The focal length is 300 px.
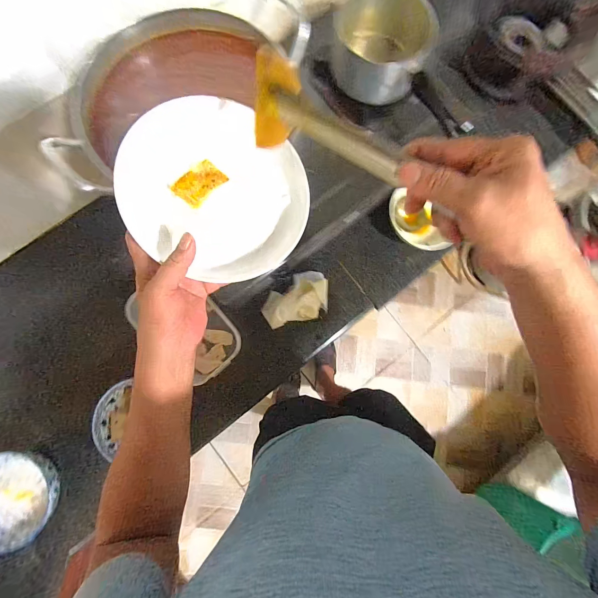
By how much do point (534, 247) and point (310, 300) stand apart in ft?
1.621

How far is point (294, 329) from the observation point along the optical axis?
0.707 meters

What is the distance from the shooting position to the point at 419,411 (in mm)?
1344

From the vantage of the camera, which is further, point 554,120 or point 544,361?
point 554,120

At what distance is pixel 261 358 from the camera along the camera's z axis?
27.71 inches

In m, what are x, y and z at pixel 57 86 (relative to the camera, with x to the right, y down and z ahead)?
(-0.400, -0.352, 0.496)

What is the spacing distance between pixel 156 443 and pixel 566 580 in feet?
1.176

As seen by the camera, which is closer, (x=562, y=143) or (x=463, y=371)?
(x=562, y=143)

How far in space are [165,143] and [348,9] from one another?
0.486 m

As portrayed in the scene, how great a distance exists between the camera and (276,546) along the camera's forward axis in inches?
8.64

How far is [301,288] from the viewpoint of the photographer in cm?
68.5

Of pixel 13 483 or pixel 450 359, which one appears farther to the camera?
pixel 450 359

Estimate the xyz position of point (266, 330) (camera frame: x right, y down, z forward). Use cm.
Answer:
(-7.6, 7.4, 69.7)

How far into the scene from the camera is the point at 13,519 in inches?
23.58

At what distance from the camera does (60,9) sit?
1.456 ft

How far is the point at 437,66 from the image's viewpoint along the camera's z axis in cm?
83.2

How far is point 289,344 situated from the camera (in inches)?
28.05

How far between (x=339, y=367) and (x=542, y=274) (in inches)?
46.68

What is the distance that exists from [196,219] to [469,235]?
0.275 metres

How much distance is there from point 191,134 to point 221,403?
0.549 m

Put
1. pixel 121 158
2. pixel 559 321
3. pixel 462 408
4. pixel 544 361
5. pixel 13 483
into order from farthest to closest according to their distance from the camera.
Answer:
pixel 462 408 > pixel 13 483 > pixel 121 158 > pixel 544 361 > pixel 559 321

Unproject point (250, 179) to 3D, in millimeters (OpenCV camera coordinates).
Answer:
(-57, -141, 352)

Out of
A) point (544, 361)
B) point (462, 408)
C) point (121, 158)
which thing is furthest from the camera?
point (462, 408)
